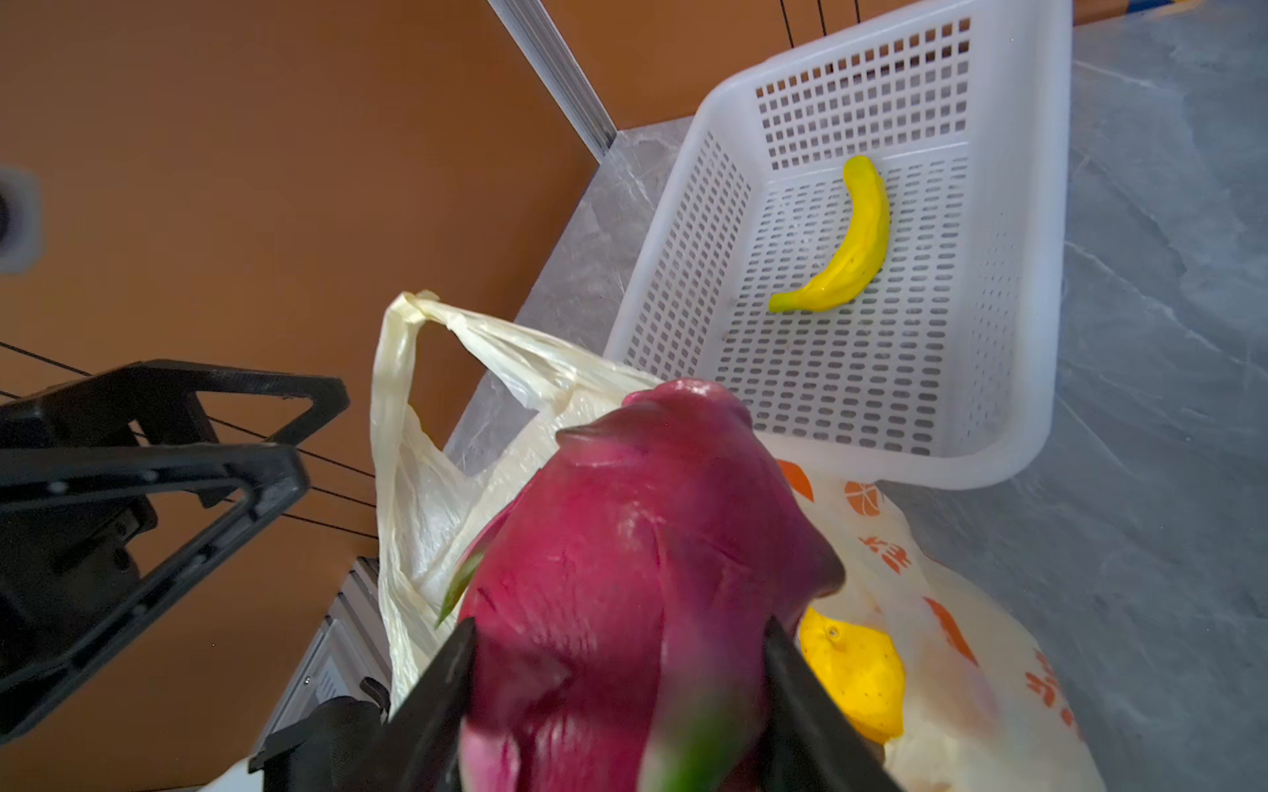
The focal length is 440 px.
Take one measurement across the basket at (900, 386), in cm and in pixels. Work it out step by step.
Actual size ≈ 26.7 cm
Opposite edges: (653, 220), (1062, 248)
Apparent size = √((1062 − 653)² + (248 − 220)²) = 410 px
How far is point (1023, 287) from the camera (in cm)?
21.7
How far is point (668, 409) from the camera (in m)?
0.112
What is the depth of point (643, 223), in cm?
58.8
